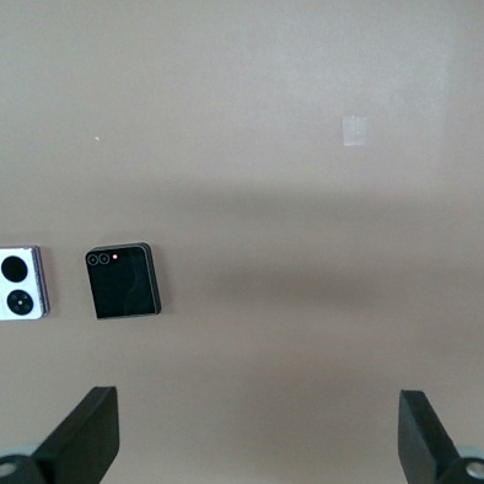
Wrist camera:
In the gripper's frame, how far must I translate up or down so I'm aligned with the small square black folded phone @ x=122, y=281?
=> Down by 0.040 m
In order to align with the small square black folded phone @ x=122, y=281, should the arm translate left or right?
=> Left
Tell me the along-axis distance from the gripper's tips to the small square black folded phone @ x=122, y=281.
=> 0.370 m
